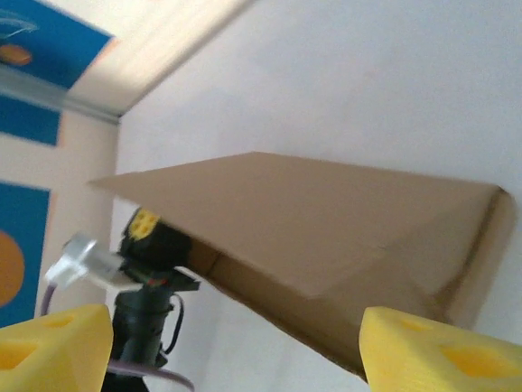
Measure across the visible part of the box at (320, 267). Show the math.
Physical size ≈ 33.0 cm
Opposite edges: (123, 240), (487, 290)
Apparent size = sqrt((487 - 123)^2 + (290 - 240)^2) = 367 px
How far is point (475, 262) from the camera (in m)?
0.263
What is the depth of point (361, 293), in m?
0.140
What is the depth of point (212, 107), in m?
0.616
